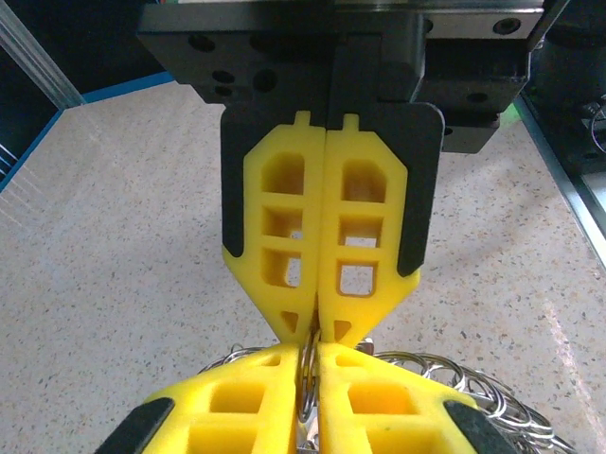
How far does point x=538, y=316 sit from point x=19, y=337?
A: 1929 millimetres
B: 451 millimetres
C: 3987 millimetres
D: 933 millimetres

B: 451 millimetres

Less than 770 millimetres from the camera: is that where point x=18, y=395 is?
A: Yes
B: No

A: Yes

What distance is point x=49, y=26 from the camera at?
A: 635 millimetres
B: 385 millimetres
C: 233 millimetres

A: 635 millimetres

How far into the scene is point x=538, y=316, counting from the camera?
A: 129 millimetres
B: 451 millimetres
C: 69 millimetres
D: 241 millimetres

D: 241 millimetres

